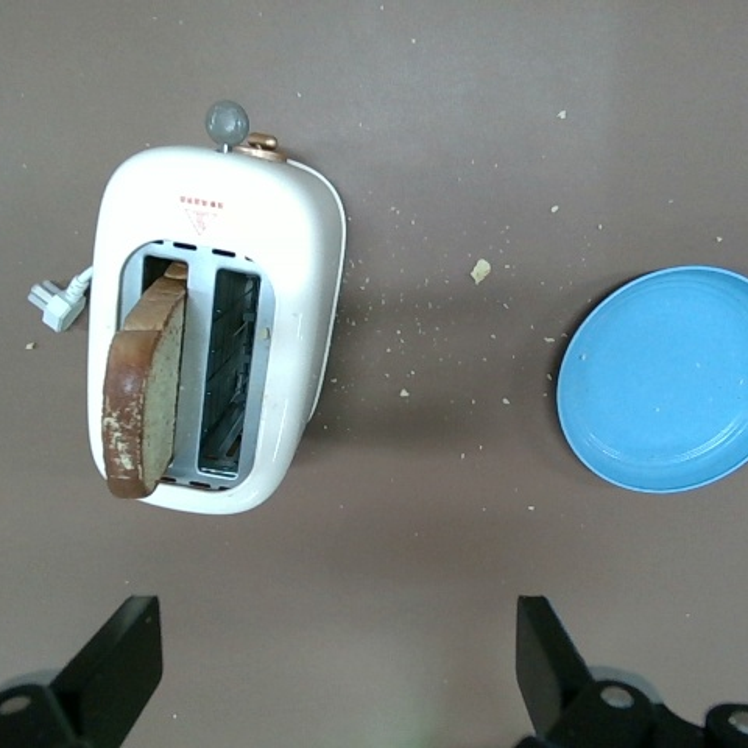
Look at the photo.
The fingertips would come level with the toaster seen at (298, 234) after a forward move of 18.1 centimeters.
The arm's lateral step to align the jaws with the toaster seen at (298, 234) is 3.4 centimeters to the left.
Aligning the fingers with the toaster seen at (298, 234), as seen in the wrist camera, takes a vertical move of 12.8 centimeters up.
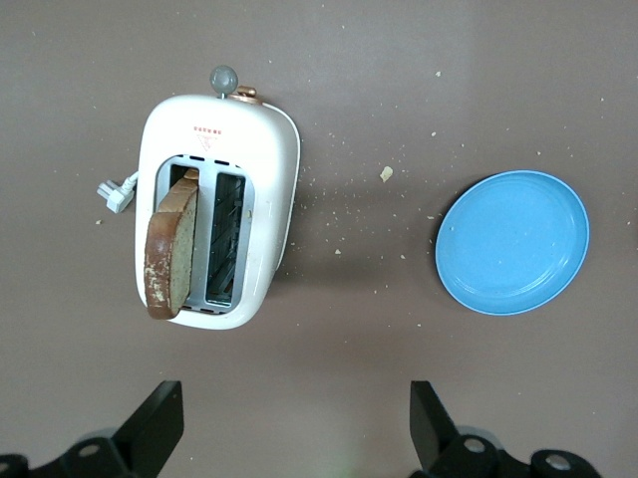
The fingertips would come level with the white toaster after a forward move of 18.1 centimeters.
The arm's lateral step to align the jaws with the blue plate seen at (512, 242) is 26.6 centimeters to the right.
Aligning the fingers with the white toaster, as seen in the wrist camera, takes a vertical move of 12.8 centimeters up.
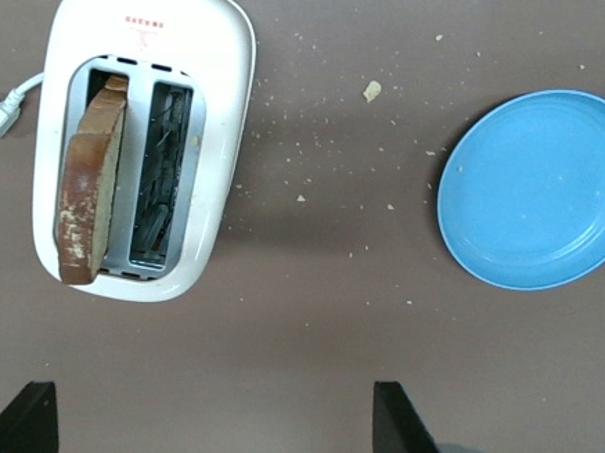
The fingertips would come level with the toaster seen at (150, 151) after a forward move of 21.0 centimeters.
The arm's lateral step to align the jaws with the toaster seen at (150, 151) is 5.9 centimeters to the left.
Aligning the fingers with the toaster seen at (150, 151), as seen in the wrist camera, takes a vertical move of 7.0 centimeters up.
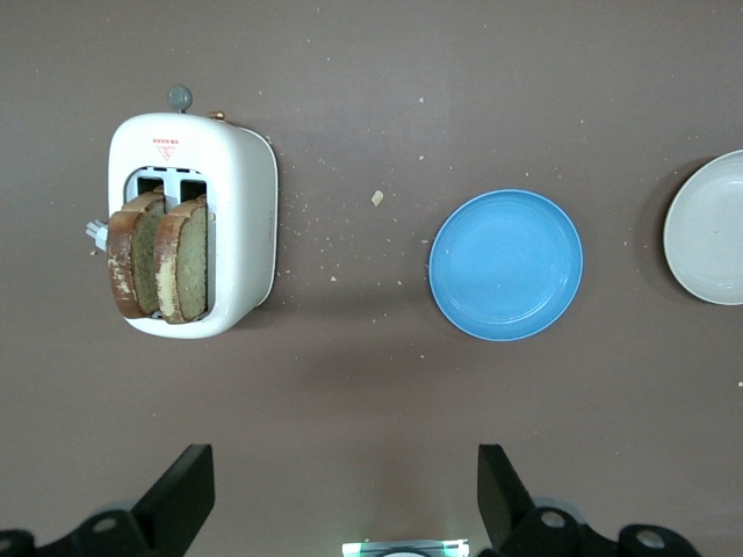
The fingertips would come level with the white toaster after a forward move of 27.5 centimeters.
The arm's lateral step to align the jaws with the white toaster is 12.1 centimeters to the left.
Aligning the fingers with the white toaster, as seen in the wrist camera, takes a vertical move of 9.8 centimeters up.
